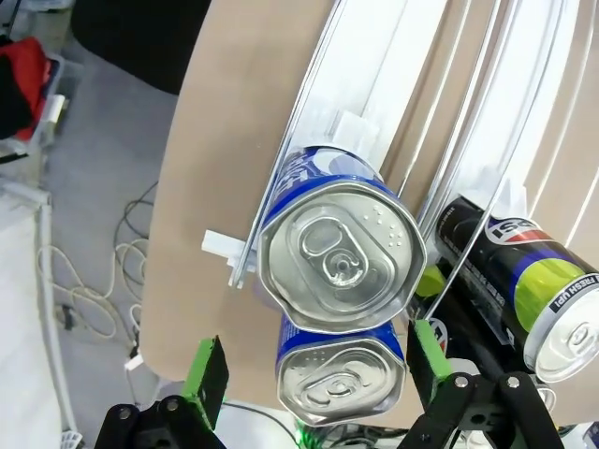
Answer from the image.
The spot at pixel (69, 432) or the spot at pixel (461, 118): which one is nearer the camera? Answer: The spot at pixel (461, 118) is nearer the lens.
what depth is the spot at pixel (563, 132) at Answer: Roughly 21.6 centimetres.
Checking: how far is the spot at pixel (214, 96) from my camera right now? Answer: 21.6 centimetres or so.
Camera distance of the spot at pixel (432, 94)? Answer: The spot at pixel (432, 94) sits about 21.0 centimetres away.
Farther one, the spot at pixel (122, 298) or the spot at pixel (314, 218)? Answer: The spot at pixel (122, 298), I'd say.
